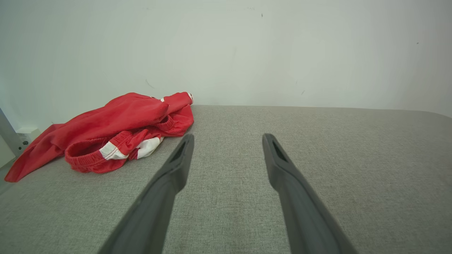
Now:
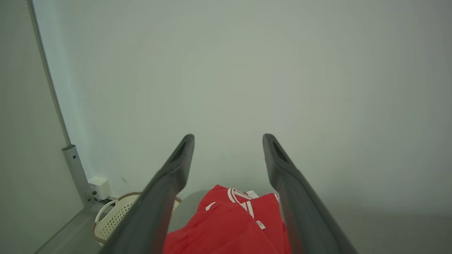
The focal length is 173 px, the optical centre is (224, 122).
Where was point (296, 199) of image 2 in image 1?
on the gripper
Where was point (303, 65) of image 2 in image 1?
out of view
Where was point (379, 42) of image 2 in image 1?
out of view
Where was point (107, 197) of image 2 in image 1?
hidden
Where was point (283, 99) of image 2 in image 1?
[194, 18]
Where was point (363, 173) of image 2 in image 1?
[267, 80]
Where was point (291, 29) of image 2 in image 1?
out of view
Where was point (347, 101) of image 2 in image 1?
[245, 16]
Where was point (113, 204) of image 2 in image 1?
hidden
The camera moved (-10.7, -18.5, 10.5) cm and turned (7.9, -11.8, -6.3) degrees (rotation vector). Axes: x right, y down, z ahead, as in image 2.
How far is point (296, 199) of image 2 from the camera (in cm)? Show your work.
In image 1: it moves with the camera, so can't triangulate
Estimated depth ≈ 6.4 cm
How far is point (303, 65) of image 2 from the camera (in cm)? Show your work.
In image 1: out of view, so can't triangulate
Estimated depth ≈ 43.1 cm
